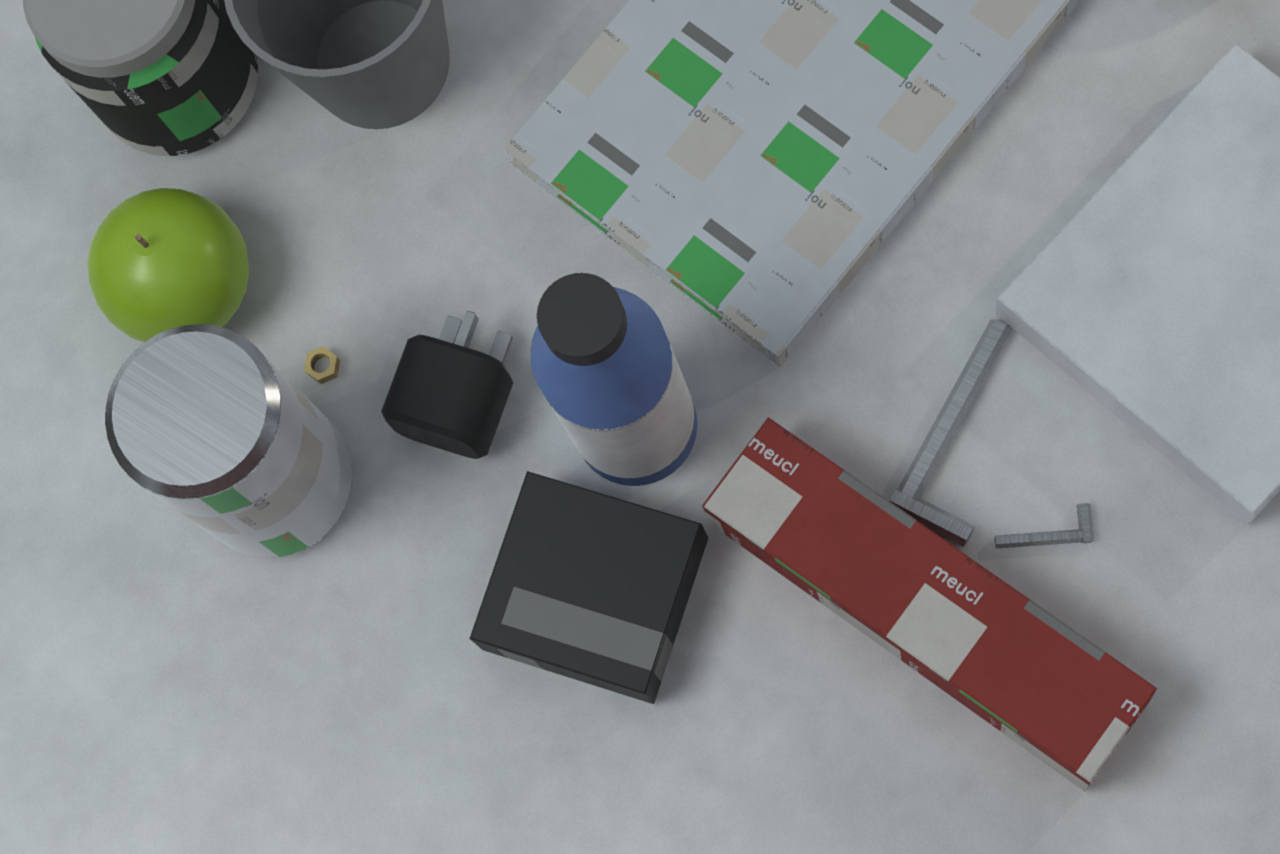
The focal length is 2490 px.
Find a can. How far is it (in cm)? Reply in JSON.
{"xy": [228, 441], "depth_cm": 90.4}
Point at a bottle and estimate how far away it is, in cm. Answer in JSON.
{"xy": [612, 380], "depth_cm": 88.3}
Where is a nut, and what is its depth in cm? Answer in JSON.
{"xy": [315, 357], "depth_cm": 103.3}
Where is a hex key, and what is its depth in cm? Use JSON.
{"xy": [1052, 536], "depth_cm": 97.8}
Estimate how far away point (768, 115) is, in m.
1.02
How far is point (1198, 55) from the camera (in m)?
1.02
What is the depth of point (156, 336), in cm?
92.0
